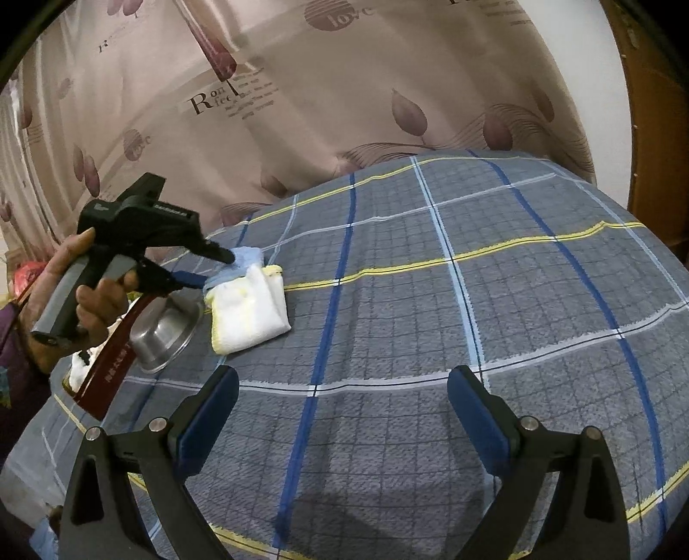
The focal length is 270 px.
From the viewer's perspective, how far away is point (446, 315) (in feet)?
0.562

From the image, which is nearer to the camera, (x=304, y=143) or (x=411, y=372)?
(x=411, y=372)

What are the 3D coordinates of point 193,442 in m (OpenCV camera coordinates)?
(-0.046, 0.046, 0.062)

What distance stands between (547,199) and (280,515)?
0.353 metres

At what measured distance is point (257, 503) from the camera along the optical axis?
0.356ft

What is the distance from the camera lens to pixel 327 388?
0.162m

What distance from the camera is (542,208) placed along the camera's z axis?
20.7cm

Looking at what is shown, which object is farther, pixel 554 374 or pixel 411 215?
pixel 411 215

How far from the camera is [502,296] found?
162 millimetres

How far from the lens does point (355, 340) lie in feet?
0.608

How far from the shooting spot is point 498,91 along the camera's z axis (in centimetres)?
29.5

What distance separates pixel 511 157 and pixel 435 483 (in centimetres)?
43.2

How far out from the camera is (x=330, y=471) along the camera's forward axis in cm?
11.6

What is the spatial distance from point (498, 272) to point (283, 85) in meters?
0.424

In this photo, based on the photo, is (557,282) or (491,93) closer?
(557,282)

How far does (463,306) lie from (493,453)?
0.124 meters

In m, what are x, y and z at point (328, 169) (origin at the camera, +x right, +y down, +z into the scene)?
(-0.026, -0.217, 0.432)

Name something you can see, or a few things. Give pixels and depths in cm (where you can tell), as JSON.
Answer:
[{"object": "blue cloth", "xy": [246, 259]}, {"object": "dark red box", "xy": [108, 366]}, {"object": "folded white cloth", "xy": [250, 306], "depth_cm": 21.5}, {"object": "pink patterned curtain", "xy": [302, 108], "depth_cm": 36.5}, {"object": "bedcover", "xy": [474, 280], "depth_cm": 18.4}]
